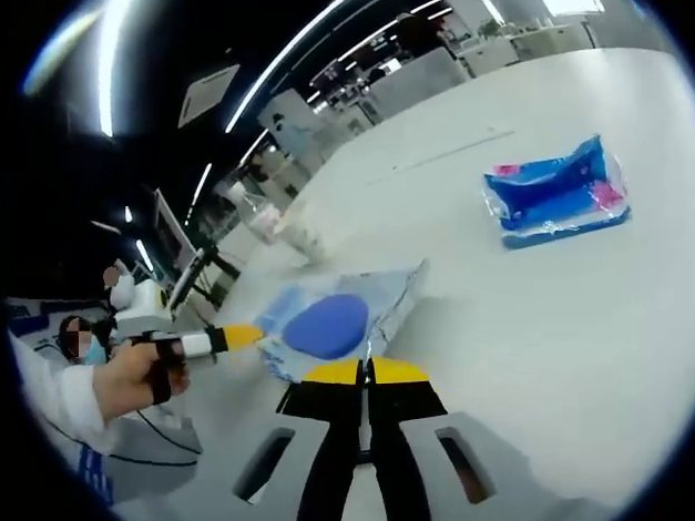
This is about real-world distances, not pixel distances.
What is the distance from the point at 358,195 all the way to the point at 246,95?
182.68 inches

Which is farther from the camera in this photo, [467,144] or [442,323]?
[467,144]

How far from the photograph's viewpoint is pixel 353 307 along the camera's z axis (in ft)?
0.64

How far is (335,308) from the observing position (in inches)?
8.18

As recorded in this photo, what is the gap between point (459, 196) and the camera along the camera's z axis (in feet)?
0.79

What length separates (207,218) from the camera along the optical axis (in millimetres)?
4616

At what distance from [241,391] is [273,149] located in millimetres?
4846

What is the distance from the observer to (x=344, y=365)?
10.1 centimetres

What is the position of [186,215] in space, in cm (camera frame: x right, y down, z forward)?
(-367.8, -98.1, 436.6)

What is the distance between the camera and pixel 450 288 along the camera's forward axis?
0.18m

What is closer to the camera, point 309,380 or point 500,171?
point 309,380

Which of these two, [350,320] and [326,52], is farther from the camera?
[326,52]

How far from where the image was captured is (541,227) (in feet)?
0.45

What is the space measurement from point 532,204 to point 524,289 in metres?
0.08

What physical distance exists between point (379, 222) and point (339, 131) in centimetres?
284.2

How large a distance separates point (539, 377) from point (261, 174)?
509.8cm

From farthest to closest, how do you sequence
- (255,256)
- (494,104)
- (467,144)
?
(255,256), (494,104), (467,144)

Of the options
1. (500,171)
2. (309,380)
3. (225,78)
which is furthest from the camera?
(225,78)

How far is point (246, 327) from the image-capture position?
0.24m

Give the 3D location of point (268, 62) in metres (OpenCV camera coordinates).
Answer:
(-1.461, -3.466, 2.865)

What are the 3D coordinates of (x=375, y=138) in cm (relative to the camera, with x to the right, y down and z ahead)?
(9.3, -42.6, 73.5)

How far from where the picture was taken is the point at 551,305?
0.351 feet

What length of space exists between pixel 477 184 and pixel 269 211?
301 millimetres
